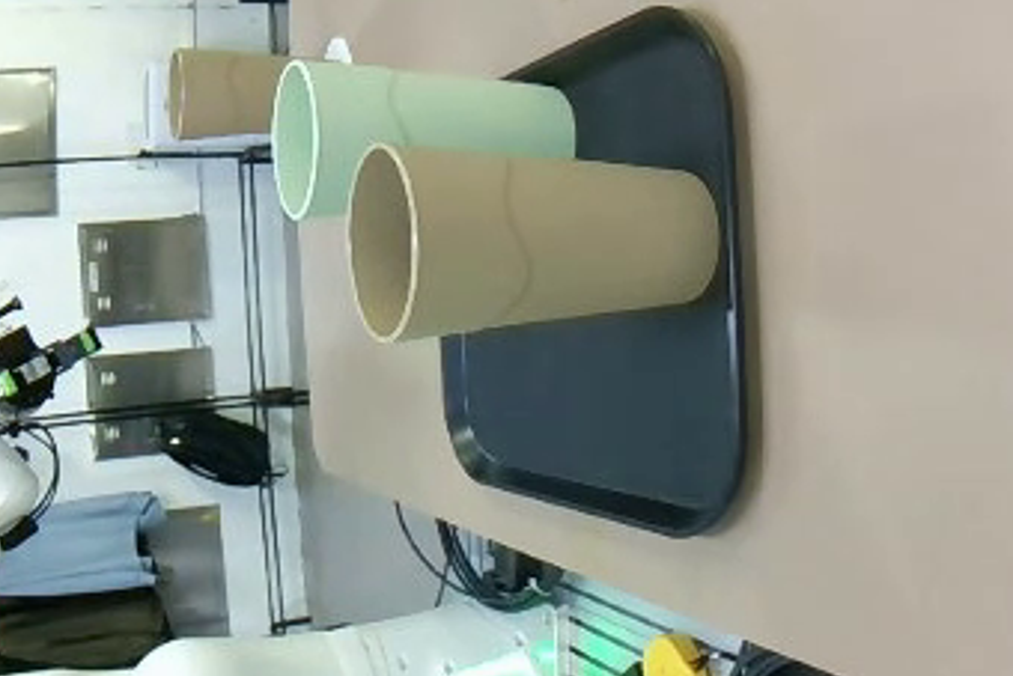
Is the cup less than 0.03m in width? Answer in JSON. Answer: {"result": false}
To get to the cup, does the black tray at (612, 415) need to travel up or down in the frame? Answer in JSON. Answer: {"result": "up"}
